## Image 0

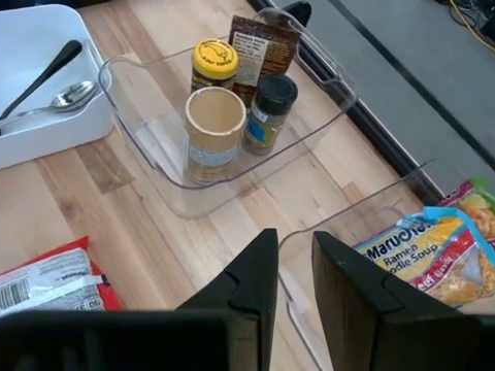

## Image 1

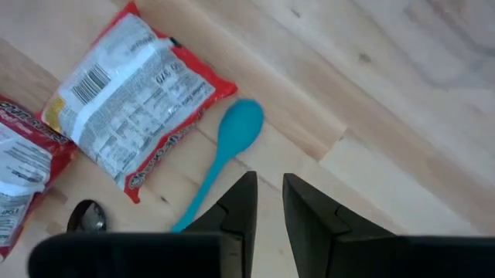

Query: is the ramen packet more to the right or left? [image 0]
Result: right
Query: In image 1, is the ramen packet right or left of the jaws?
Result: left
